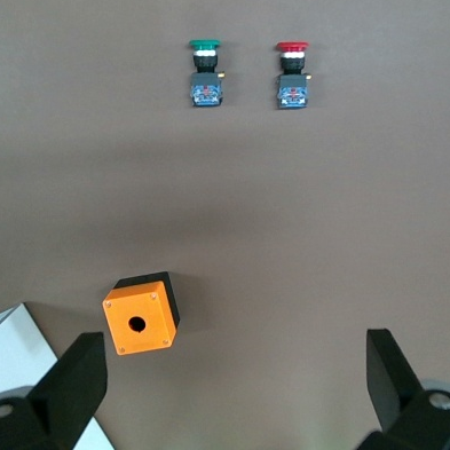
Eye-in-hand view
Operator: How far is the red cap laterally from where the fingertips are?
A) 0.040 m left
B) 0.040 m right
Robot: B)
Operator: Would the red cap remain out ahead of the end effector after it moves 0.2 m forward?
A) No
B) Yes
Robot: B)
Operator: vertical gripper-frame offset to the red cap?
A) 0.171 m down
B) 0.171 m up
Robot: B)
